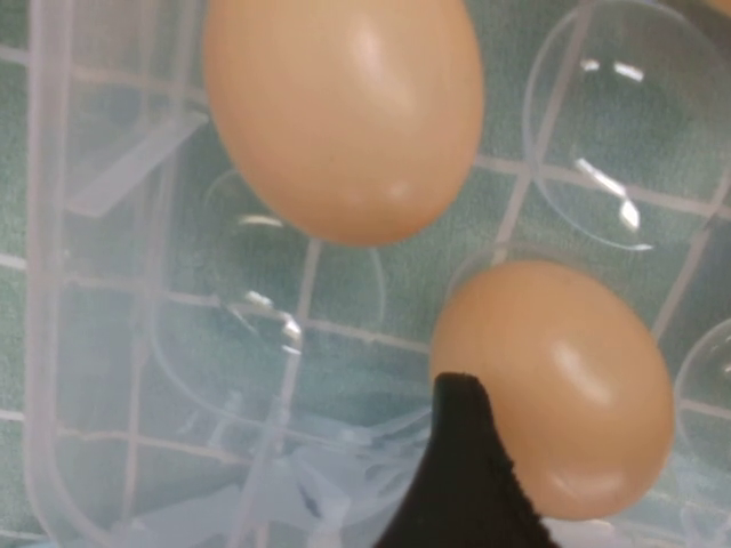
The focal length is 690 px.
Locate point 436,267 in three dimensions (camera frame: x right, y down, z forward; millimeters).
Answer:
(15, -3, 155)

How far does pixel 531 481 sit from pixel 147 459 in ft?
0.374

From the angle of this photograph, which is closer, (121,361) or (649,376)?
(649,376)

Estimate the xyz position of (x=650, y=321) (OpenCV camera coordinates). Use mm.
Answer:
(63, 9, 156)

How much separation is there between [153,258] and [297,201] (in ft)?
0.206

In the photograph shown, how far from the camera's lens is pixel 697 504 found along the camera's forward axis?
0.180 metres

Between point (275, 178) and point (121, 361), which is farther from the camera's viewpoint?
point (121, 361)

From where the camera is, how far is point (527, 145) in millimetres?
140

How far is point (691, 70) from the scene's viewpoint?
0.426 ft

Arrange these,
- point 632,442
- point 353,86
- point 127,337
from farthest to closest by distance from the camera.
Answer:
1. point 127,337
2. point 632,442
3. point 353,86

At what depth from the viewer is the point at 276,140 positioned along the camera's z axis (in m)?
0.101

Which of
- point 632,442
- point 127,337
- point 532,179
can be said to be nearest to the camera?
point 632,442

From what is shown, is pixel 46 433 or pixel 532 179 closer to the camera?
pixel 46 433

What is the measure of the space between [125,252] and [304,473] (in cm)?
6.9

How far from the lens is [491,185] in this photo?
0.474 feet

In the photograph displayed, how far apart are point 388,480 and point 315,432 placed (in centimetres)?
2.2

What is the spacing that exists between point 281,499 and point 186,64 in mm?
110

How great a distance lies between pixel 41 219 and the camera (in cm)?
9.5

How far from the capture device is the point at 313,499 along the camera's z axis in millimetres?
175

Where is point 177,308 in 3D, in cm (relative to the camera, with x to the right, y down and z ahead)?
(-4.6, 0.7, 16.7)

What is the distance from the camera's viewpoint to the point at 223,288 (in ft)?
0.533

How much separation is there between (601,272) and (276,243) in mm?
71

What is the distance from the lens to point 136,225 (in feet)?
0.495
